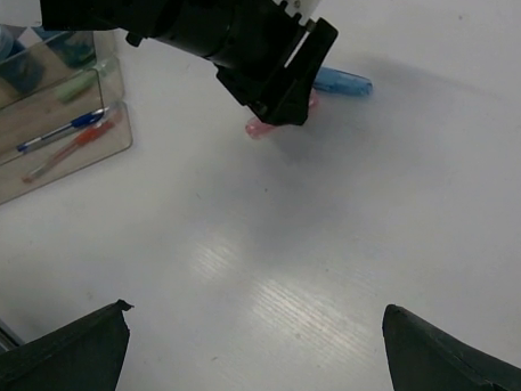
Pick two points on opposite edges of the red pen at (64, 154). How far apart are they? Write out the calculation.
True size ~ 14.7 cm
Opposite edges: (28, 183), (120, 111)
Size in the image = sqrt((120 - 28)**2 + (183 - 111)**2) = 117 px
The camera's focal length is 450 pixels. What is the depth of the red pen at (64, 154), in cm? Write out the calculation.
Depth = focal length * true size / size in the image = 450 * 14.7 / 117 = 56.5 cm
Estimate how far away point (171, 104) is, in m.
0.541
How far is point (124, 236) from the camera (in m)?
0.498
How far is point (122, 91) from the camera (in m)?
0.569
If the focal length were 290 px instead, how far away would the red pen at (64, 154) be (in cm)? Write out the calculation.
Depth = focal length * true size / size in the image = 290 * 14.7 / 117 = 36.4 cm
